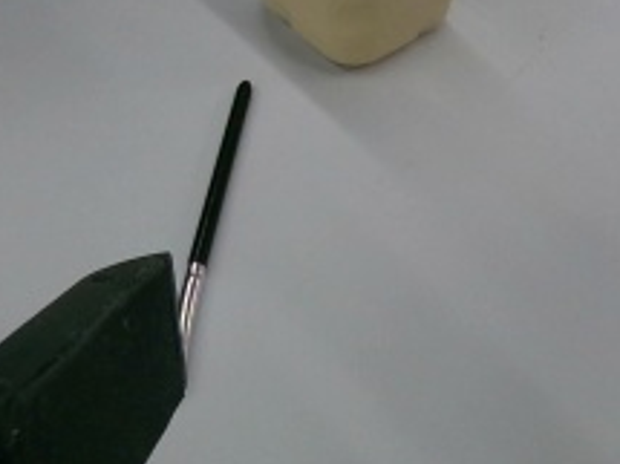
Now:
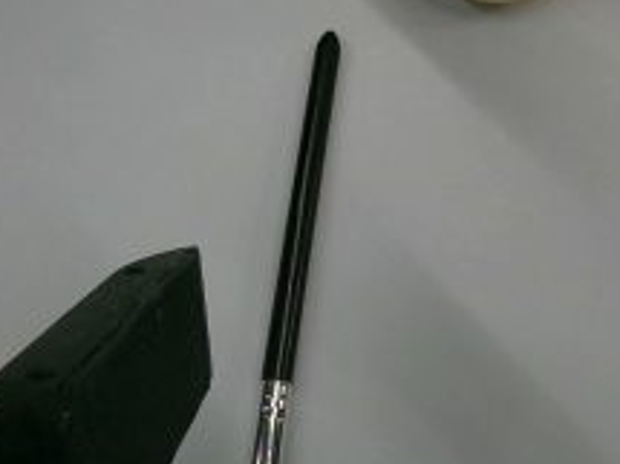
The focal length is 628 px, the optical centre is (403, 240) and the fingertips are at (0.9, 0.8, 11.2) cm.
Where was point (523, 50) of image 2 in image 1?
[374, 94]
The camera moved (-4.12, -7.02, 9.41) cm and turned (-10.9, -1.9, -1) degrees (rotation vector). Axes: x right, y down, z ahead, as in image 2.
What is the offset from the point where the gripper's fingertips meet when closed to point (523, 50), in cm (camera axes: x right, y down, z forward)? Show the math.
Same point in image 1: (374, 94)
Lens distortion: small
Corrected for the turn = (374, 94) rotated by (10.9, 1.9, 1) degrees = (397, -40)
Disparity in x = 397 - 523 = -126 px
Pixels from centre = 397 - 403 = -6 px
Depth = (focal length · move right - pixels from centre · move ahead) / disparity = (628 · (-4.12) - (-6) · 9.41) / (-126) = (-2587.36 - (-56.46)) / (-126) = -2530.9 / (-126) = 20.1 cm
Right of the camera = (x - centre x) · depth / focal length = (523 - 403) · 20.1 / 628 = 3.8 cm
Down from the camera = (y - centre y) · depth / focal length = (50 - 240) · 20.1 / 628 = -6.1 cm
From the fingertips = (right, down, depth) - fingertips = (3.8, -6.1, 20.1) - (0.9, 0.8, 11.2) = (2.9, -6.9, 8.9) cm
Would the fingertips close on that exact spot? no
